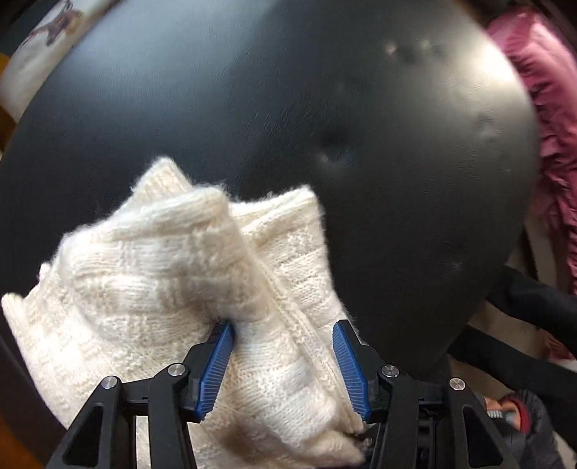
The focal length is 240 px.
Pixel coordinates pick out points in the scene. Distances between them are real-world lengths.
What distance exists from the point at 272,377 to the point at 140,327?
0.250 ft

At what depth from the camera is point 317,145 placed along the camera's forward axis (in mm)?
171

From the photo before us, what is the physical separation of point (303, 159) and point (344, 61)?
10.7cm

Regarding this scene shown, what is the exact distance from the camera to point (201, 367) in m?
0.077

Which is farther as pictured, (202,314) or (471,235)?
(471,235)

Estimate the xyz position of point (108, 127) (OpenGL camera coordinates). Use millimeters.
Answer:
(-161, 103, -153)

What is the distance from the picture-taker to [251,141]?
0.168m

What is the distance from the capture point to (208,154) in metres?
0.166

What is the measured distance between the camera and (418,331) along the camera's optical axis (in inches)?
7.39

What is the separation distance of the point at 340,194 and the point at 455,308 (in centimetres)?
16.8

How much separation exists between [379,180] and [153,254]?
0.541ft

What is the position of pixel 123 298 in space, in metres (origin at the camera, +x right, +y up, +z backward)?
(-0.087, -0.031, -0.099)

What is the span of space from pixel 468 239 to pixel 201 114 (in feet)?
0.866

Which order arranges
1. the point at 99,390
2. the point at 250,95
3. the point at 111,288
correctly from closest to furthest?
1. the point at 99,390
2. the point at 111,288
3. the point at 250,95

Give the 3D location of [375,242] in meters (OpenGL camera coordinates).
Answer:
(0.069, -0.005, -0.180)

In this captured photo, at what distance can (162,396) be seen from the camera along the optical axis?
58 mm

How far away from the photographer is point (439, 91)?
6.83 inches

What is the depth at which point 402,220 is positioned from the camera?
180 millimetres

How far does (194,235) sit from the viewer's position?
101mm

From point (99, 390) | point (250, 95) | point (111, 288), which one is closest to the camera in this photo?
point (99, 390)

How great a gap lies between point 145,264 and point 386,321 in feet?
0.618

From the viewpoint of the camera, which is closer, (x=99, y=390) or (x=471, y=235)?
(x=99, y=390)

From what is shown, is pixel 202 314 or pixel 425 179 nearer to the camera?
pixel 202 314
